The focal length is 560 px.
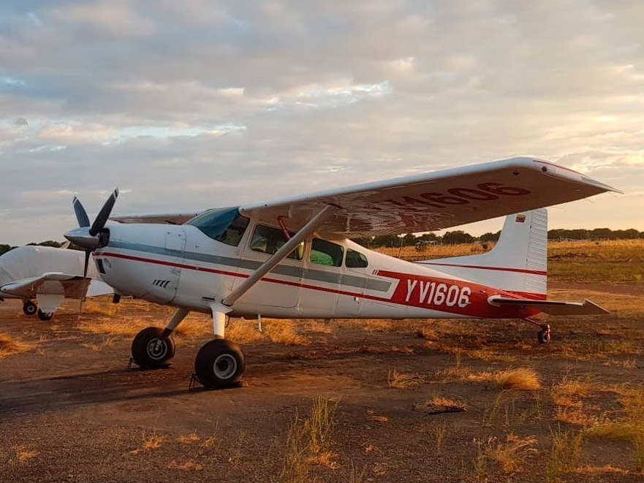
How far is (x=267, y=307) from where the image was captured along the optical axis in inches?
334

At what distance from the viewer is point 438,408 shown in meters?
6.18

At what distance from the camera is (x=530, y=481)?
3944mm

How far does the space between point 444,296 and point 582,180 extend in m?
4.90

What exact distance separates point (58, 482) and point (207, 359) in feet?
10.5

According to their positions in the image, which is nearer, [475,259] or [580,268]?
[475,259]

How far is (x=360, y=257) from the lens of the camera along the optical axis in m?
9.37

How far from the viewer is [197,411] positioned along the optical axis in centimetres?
622

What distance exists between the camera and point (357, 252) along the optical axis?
940cm

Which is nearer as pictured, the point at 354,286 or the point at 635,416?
the point at 635,416

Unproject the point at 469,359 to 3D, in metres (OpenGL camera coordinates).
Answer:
(2.53, -2.03, -9.55)

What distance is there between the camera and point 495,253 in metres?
11.5

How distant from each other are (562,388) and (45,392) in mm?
6527

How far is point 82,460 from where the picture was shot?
454cm

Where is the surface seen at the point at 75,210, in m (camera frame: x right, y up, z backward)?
(-4.26, 0.53, -9.70)

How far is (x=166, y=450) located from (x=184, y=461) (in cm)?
37

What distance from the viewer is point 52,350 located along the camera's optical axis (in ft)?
36.4

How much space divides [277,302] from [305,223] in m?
1.29

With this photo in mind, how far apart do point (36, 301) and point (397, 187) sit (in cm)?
1524

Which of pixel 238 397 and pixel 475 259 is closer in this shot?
pixel 238 397

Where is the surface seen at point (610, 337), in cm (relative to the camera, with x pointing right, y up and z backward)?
(604, -202, -1160)

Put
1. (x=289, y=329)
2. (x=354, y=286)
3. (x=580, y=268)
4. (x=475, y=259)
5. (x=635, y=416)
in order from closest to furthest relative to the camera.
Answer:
(x=635, y=416) < (x=354, y=286) < (x=475, y=259) < (x=289, y=329) < (x=580, y=268)

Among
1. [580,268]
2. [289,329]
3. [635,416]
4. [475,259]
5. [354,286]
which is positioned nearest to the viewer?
[635,416]
